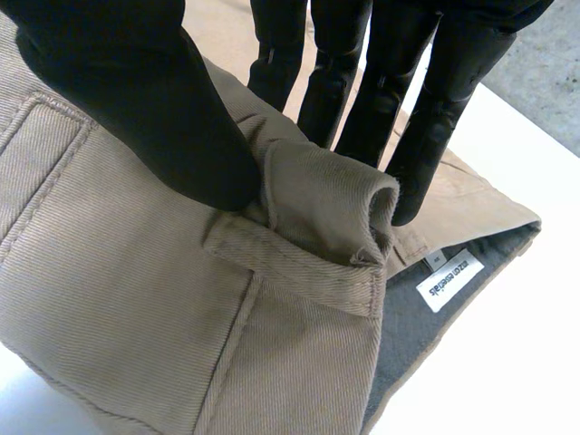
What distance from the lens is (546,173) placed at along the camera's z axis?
49.9 cm

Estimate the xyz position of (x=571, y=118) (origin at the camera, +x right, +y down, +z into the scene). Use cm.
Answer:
(45.0, -15.2, 55.9)

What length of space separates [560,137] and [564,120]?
2.7 centimetres

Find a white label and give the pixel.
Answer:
(449, 279)

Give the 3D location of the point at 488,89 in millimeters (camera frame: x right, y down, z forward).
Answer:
(355, -220, 622)

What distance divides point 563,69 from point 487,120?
0.15 meters

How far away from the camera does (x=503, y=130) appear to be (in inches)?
20.96

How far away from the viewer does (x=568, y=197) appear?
1.572 ft

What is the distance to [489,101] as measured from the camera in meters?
0.58

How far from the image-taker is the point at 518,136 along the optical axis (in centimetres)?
53.7

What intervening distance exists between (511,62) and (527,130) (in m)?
0.12

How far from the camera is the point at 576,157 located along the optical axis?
561 millimetres

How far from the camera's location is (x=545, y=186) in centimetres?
47.7

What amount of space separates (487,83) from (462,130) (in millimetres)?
202

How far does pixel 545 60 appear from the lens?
55.8cm
